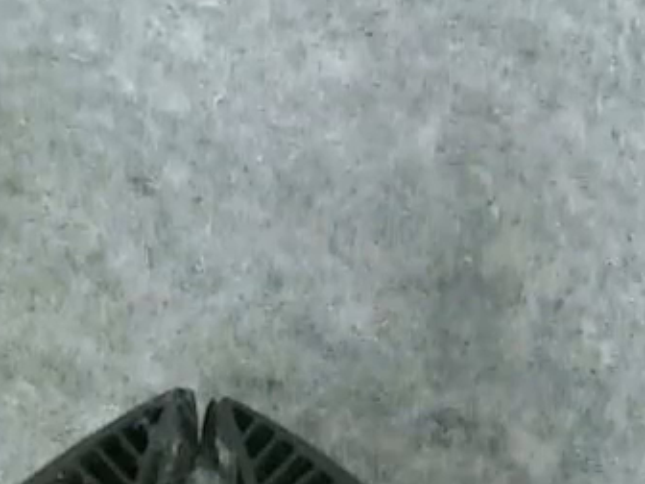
how far away is point column 546, row 212 from the camera in this shot 19.4 cm
Point column 369, row 52 — depth? 19.1 cm
Does the gap between the lens and point column 156, row 442 exceed 27 cm? True or false? False
Depth estimate for point column 327, row 387, please. 16.6 cm
Tell me the distance from the viewpoint to point column 417, row 81. 19.3 cm
